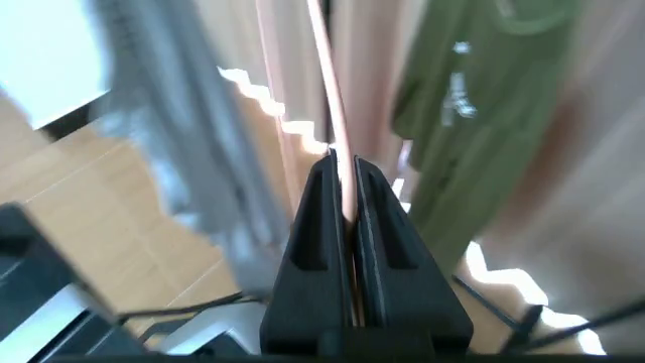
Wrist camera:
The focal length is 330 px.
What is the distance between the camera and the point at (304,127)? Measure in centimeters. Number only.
136.1
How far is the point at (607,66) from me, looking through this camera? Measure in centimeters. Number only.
51.8
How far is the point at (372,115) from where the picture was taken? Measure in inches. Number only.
40.0
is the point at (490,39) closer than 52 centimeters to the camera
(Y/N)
Y
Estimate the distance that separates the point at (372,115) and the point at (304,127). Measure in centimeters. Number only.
41.4
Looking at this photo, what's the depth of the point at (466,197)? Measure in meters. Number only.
0.420
